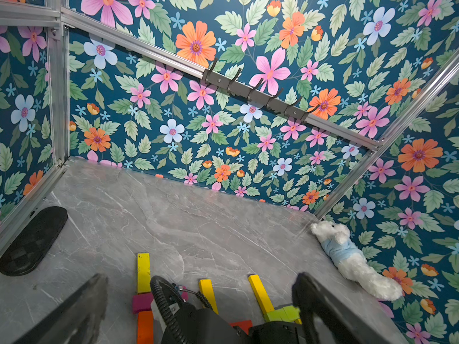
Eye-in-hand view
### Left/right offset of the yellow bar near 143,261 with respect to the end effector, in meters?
left: 0.151

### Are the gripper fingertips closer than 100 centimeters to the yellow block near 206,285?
Yes

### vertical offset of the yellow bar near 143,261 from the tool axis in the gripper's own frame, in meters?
down: 0.302

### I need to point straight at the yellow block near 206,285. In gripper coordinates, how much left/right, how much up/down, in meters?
right: 0.002 / down: 0.360

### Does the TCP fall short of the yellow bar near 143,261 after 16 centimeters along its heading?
Yes

